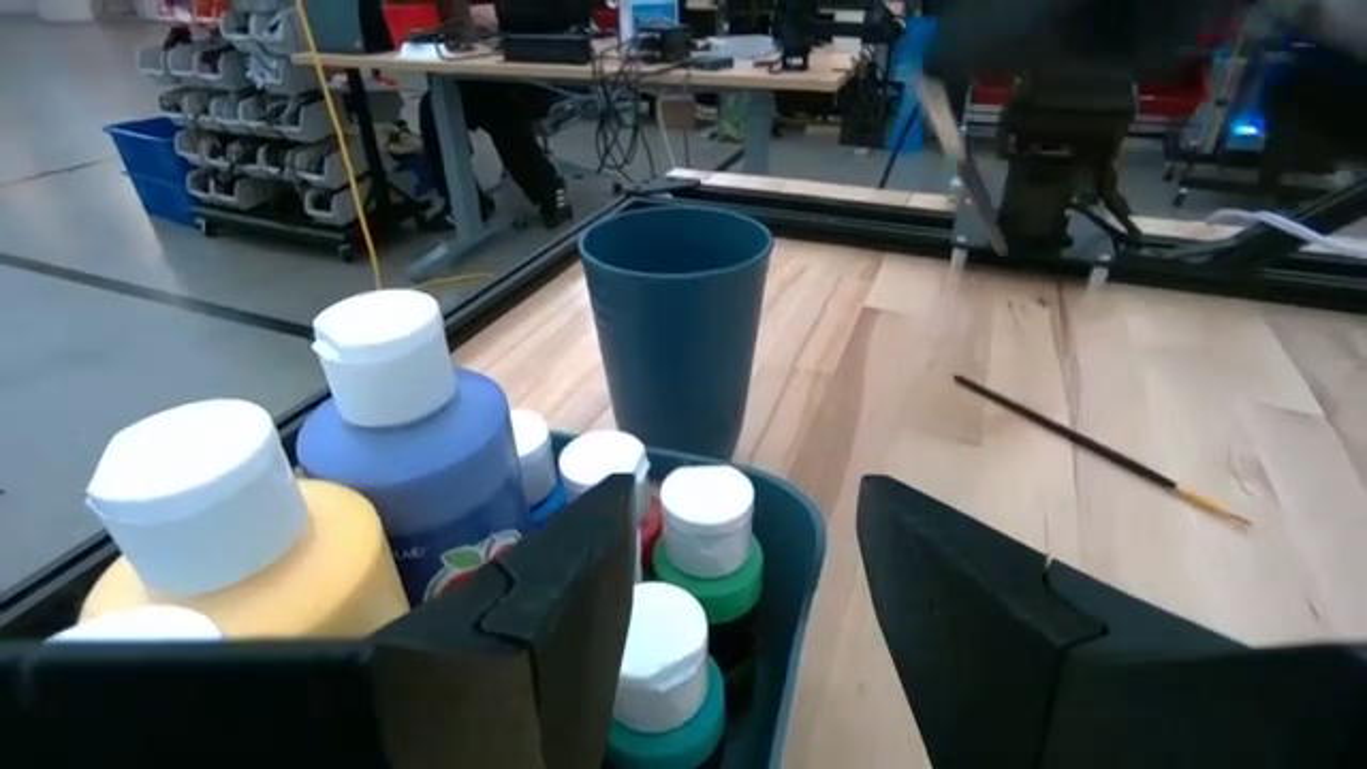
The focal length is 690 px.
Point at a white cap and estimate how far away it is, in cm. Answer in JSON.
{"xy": [193, 492], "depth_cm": 10.4}
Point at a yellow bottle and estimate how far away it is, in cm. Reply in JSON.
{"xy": [253, 545], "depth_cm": 11.4}
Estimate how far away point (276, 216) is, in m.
2.833
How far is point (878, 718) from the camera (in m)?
0.246
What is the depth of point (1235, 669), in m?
0.041
